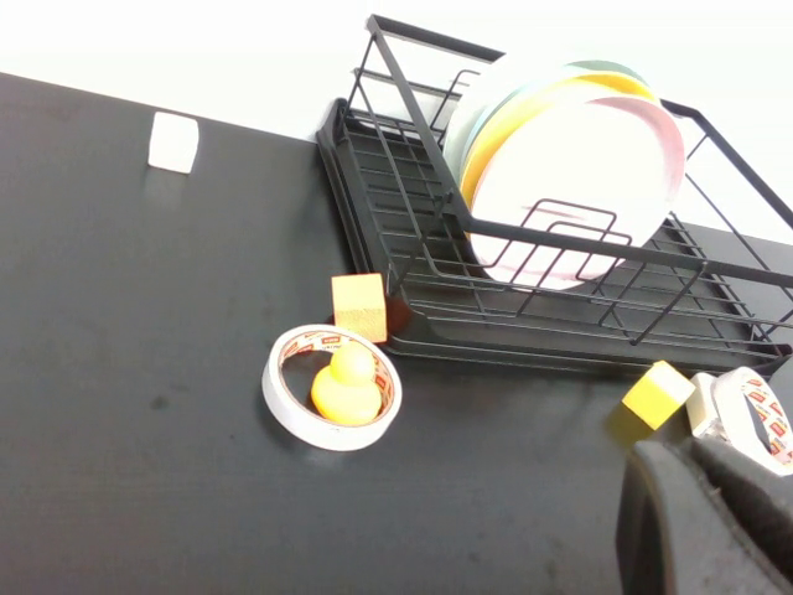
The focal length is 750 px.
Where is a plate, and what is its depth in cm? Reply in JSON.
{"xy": [590, 170], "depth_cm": 67.0}
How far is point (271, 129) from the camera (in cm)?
74.0
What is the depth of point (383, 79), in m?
0.718
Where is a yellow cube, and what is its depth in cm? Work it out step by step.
Pixel: (662, 391)
Opposite edges: (638, 416), (679, 372)
Span in pixels = sqrt((679 - 638)**2 + (416 - 372)**2) = 60 px
Actual span ~ 5.0 cm
Depth = focal length * actual span / span in pixels = 750 * 5.0 / 60 = 62.5 cm
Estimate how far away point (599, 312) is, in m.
0.690
